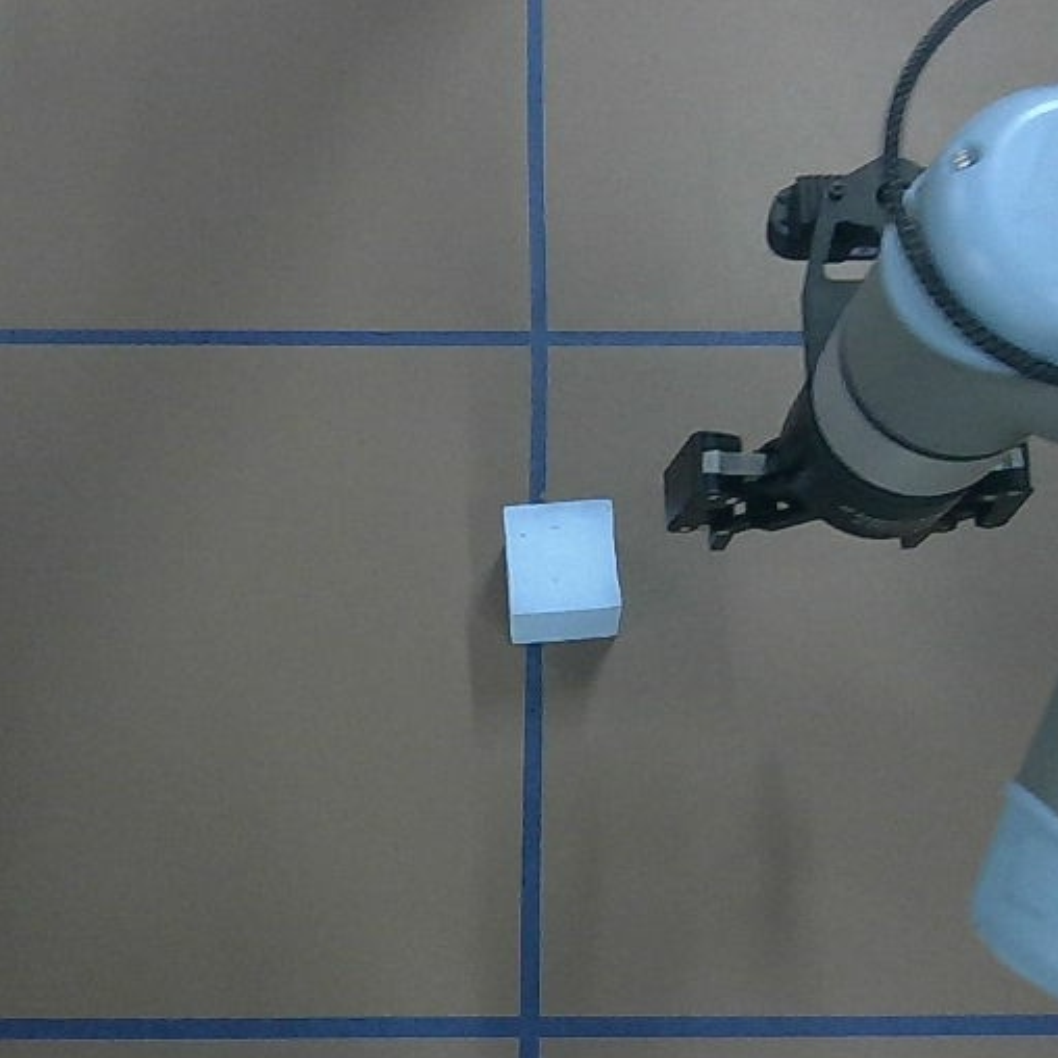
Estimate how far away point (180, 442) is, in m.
0.873
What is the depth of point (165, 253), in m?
0.922
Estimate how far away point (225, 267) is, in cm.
91.8
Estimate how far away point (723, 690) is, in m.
0.823
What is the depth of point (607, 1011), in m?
0.763
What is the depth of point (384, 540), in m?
0.853
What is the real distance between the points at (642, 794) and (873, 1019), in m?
0.166
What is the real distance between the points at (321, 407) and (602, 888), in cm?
33.1
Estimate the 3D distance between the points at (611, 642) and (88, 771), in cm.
29.8
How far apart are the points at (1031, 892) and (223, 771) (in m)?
0.507
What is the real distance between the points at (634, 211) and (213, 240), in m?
0.269
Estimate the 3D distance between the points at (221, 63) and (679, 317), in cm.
35.7
